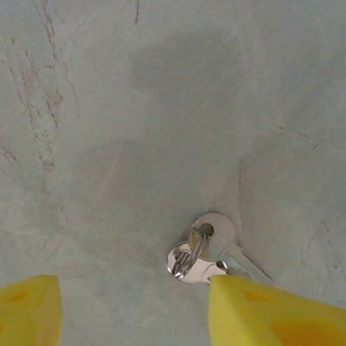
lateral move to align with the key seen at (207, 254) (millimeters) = right by 22
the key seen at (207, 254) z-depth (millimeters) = 123
